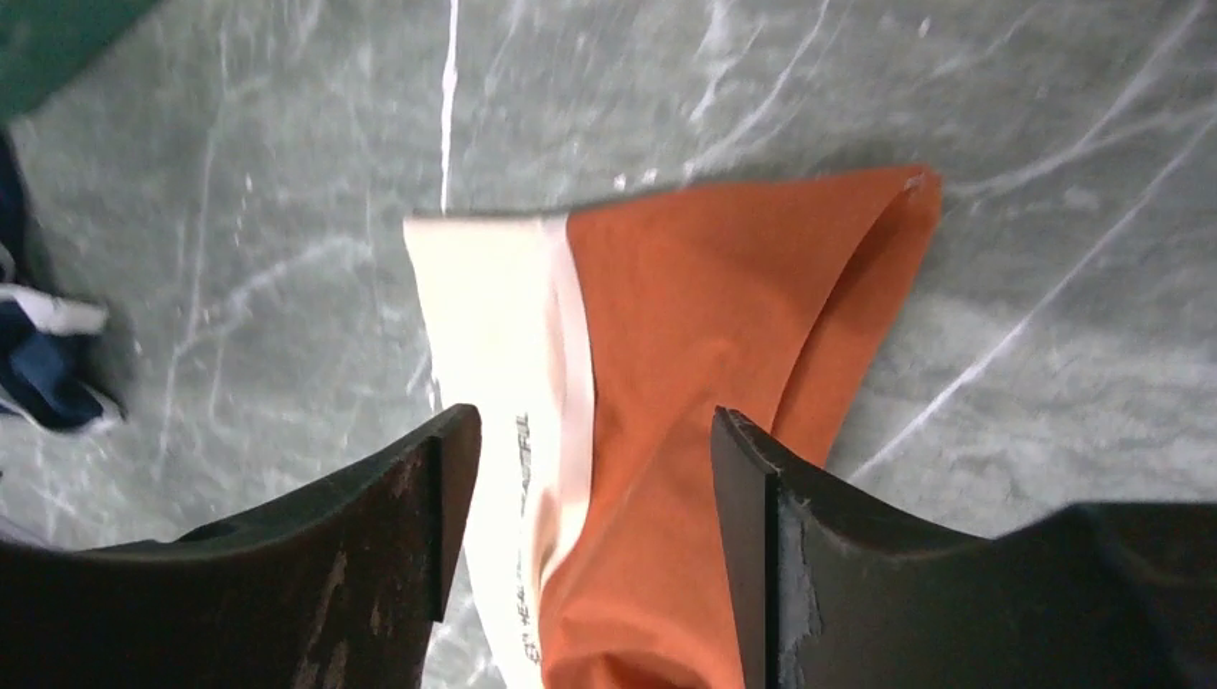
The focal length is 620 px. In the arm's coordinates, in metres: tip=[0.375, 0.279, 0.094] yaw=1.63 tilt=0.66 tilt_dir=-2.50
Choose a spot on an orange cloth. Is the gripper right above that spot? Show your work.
Orange cloth: at (745, 279)
Spot straight below the gripper: (685, 332)
Error right in the picture ≈ 0.020 m
Error up in the picture ≈ 0.021 m
Picture right, in the arm's axes = (cos(yaw), sin(yaw)) = (cos(1.63), sin(1.63)) = (-0.059, 0.998)
Picture up, in the arm's axes = (-sin(yaw), cos(yaw)) = (-0.998, -0.059)
Move = error right * picture right + error up * picture up = 0.020 * (-0.059, 0.998) + 0.021 * (-0.998, -0.059) = (-0.022, 0.019) m
Target = tip + move = (0.375, 0.279) + (-0.022, 0.019) = (0.353, 0.298) m
Distance to move = sqrt((-0.022)^2 + 0.019^2) = 0.029 m
Lined up (within 0.02 m)? 0.029 >= 0.02, so no
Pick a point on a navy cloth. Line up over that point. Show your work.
Navy cloth: at (52, 326)
Spot straight below the gripper: (685, 332)
Error right in the picture ≈ -0.319 m
Error up in the picture ≈ -0.027 m
Picture right, in the arm's axes = (cos(yaw), sin(yaw)) = (cos(1.63), sin(1.63)) = (-0.059, 0.998)
Picture up, in the arm's axes = (-sin(yaw), cos(yaw)) = (-0.998, -0.059)
Move = error right * picture right + error up * picture up = -0.319 * (-0.059, 0.998) + (-0.027) * (-0.998, -0.059) = (0.046, -0.317) m
Target = tip + move = (0.375, 0.279) + (0.046, -0.317) = (0.421, -0.038) m
Distance to move = sqrt(0.046^2 + (-0.317)^2) = 0.320 m
Lined up already (within 0.02 m)? 0.320 >= 0.02, so no
